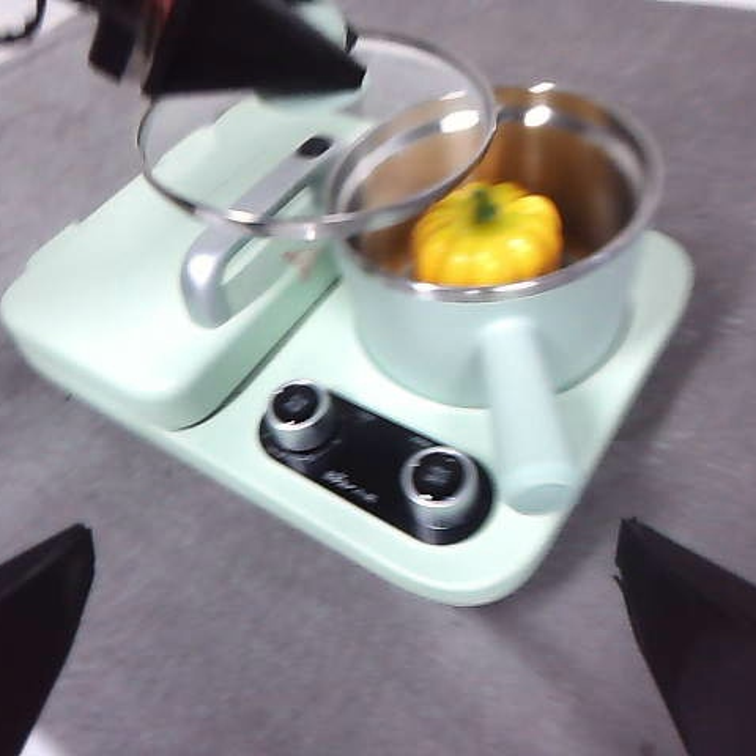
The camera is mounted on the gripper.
Pick the glossy yellow pumpkin as your reference: is the lid to the left or to the right in the frame?
left
Would the gripper's fingertips be past the glossy yellow pumpkin after a 400 millimetres push forward?
yes
